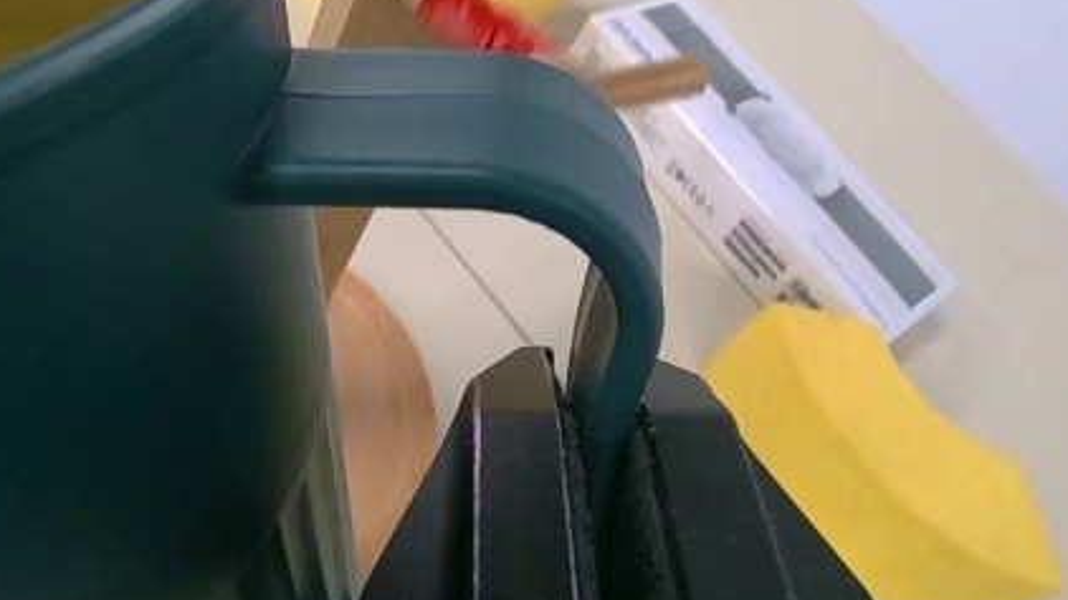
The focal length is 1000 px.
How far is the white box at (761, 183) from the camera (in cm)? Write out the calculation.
Real size: about 18.1 cm
Edge pixels: (606, 11), (897, 335)
Size in the image = sqrt((897 - 606)^2 + (335 - 11)^2) = 435 px
Distance = focal length * real size / size in the image = 1000 * 18.1 / 435 = 41.6 cm
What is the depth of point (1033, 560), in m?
0.33
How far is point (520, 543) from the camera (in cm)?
6.6
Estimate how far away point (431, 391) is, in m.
0.32
